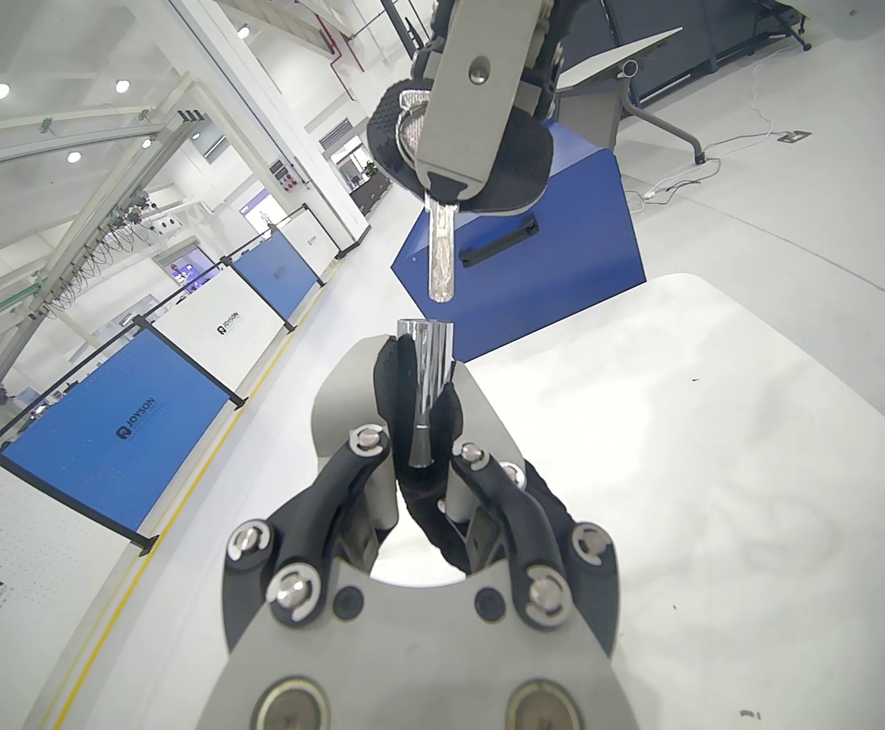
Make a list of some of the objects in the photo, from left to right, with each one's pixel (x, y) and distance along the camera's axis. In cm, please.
- blue partition panel: [115, 443], 230.9 cm
- white partition panel: [224, 325], 355.8 cm
- blue partition panel: [274, 267], 457.9 cm
- white partition panel: [303, 231], 549.0 cm
- blue box: [576, 249], 55.9 cm
- white folding table: [592, 95], 171.7 cm

